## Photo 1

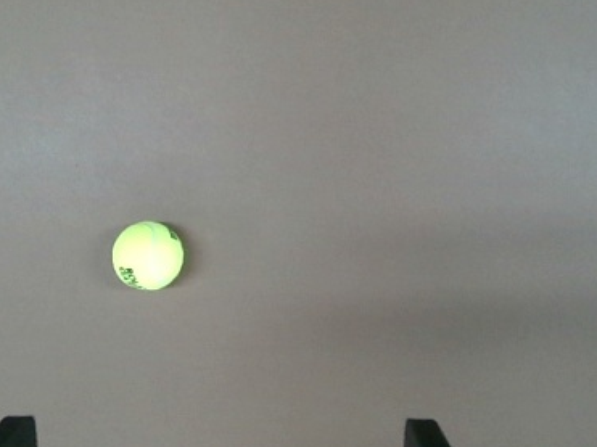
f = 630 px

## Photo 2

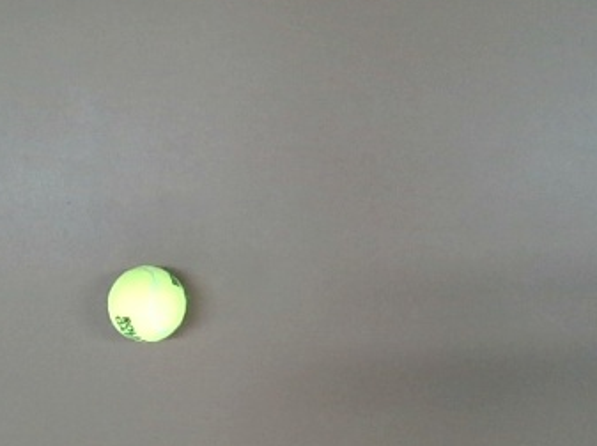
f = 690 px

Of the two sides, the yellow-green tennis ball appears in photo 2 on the left.
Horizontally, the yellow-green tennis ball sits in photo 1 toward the left.
